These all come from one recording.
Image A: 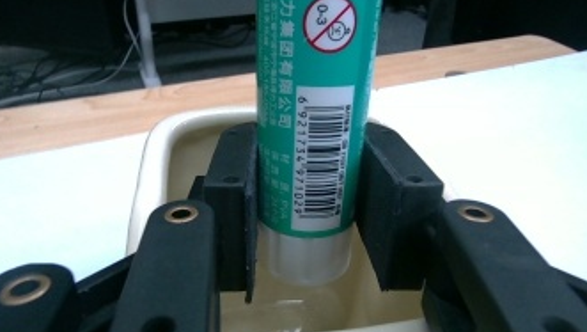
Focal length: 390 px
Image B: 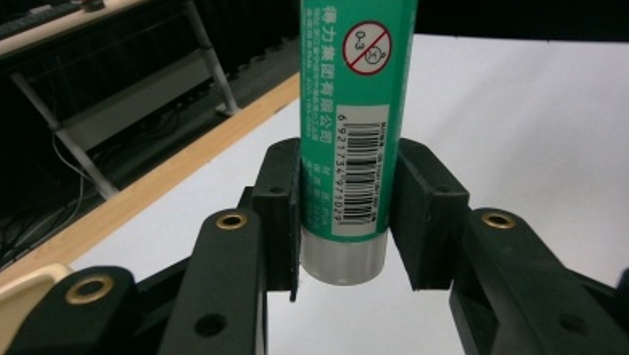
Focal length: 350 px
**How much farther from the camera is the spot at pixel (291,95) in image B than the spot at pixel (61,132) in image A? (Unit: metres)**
0.254 m

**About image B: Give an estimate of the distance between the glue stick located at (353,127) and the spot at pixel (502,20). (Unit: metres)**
approx. 0.887 m

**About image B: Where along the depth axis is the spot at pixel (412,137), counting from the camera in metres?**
approx. 0.367 m

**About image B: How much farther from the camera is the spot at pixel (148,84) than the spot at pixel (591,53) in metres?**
approx. 1.192 m

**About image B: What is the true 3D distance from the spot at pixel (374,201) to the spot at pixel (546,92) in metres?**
approx. 0.379 m

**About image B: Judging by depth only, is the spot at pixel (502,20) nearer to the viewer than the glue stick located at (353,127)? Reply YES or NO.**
NO

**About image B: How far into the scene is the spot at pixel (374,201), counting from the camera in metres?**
approx. 0.093 m

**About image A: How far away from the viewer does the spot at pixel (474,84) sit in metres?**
approx. 0.407 m

